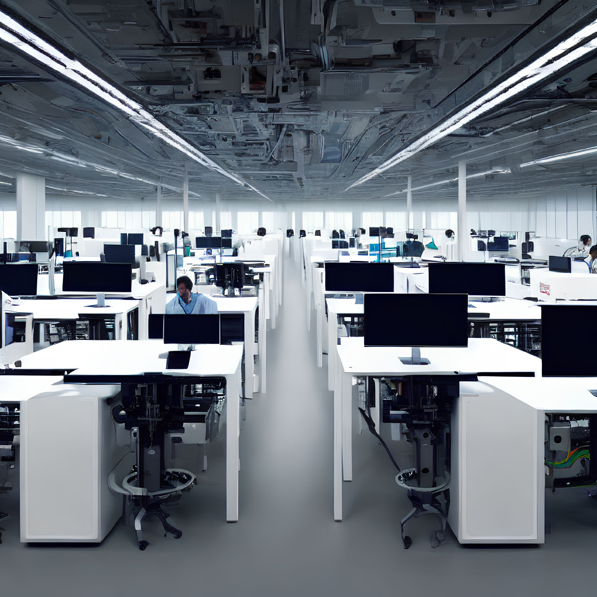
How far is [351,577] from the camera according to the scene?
2.78 metres

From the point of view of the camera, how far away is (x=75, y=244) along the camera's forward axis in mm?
14336

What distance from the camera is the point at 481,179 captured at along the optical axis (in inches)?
736

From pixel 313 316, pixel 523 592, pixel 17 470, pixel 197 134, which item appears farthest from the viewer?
pixel 313 316

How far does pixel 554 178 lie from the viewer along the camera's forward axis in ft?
60.3

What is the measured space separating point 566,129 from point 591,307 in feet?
24.4

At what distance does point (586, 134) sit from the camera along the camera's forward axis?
957 cm

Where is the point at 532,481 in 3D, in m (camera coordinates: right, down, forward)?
(1.23, 0.96, 2.98)

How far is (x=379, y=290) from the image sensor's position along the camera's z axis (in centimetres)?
586

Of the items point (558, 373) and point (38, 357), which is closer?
point (558, 373)

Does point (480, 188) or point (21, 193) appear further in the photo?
point (480, 188)

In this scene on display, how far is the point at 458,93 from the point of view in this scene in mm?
6801

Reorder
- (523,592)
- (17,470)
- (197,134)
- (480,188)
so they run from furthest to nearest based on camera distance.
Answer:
1. (480,188)
2. (197,134)
3. (17,470)
4. (523,592)

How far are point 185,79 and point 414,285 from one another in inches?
159

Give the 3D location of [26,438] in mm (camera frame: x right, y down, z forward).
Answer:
(-1442, 739, 3000)

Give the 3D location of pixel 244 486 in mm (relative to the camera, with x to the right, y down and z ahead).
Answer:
(-371, 1286, 3869)

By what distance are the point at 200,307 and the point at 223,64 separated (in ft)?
7.88

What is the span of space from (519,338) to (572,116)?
360 cm

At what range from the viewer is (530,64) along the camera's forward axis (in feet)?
15.7

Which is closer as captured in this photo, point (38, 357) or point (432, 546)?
point (432, 546)

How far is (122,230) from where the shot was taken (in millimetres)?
18203

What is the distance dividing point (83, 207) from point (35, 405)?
3146 cm

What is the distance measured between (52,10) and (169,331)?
8.79ft
